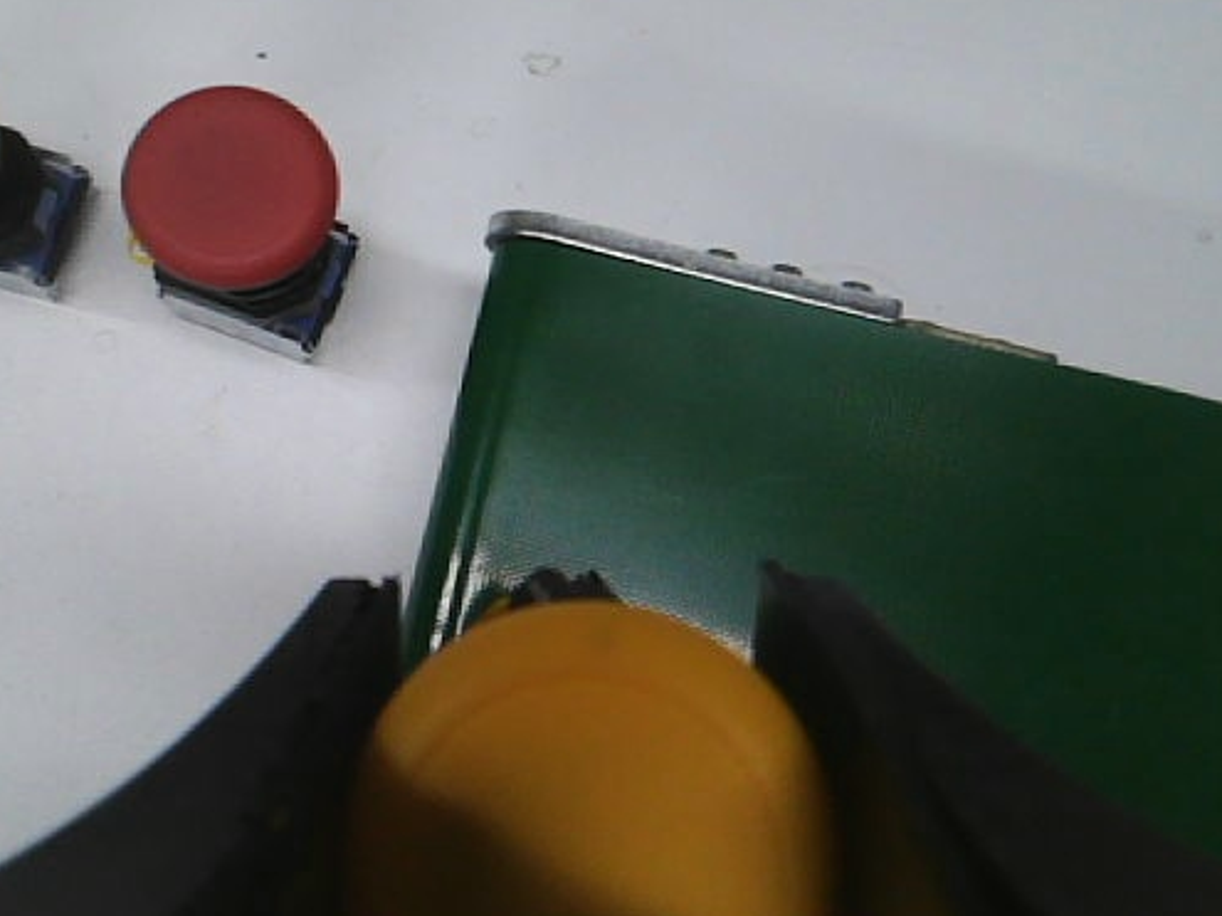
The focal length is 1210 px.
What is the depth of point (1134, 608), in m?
0.233
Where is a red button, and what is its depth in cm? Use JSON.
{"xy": [228, 179], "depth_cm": 22.4}
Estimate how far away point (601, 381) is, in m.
0.229
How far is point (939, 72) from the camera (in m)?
0.327
